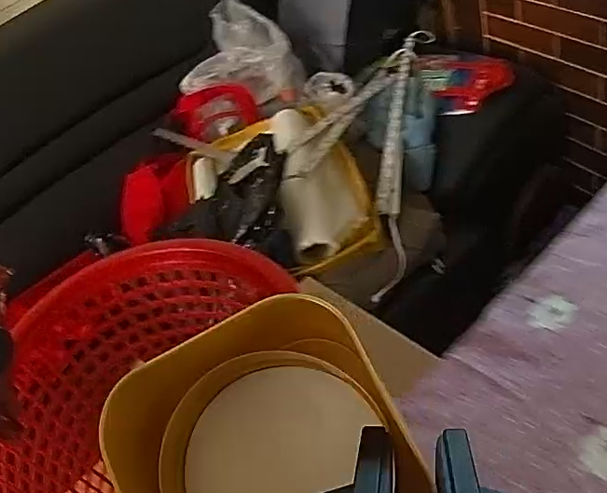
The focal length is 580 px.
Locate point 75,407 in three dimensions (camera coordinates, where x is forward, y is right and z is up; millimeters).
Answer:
(345, -153, -101)

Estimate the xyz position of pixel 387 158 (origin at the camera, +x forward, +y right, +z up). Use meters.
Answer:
(0.853, 0.124, 0.133)

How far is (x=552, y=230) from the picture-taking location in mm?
1014

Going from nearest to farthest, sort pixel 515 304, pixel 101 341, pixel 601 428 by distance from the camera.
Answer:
pixel 601 428, pixel 515 304, pixel 101 341

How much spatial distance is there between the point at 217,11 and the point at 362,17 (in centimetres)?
27.6

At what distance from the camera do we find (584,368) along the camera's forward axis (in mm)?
239

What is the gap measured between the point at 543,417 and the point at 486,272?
0.722 metres

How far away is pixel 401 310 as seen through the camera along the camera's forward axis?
2.592ft

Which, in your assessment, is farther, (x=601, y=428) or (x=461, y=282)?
(x=461, y=282)

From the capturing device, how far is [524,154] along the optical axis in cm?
93.7

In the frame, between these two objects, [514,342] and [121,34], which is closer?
[514,342]

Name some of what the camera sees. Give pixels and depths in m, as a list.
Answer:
- red basket (80, 362): 0.345 m

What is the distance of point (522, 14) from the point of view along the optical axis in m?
0.959

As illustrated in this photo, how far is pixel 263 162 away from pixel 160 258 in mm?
394

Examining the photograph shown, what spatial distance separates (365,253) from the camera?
75.7cm

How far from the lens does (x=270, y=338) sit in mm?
121

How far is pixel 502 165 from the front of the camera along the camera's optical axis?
916mm

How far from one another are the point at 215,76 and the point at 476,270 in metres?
0.568
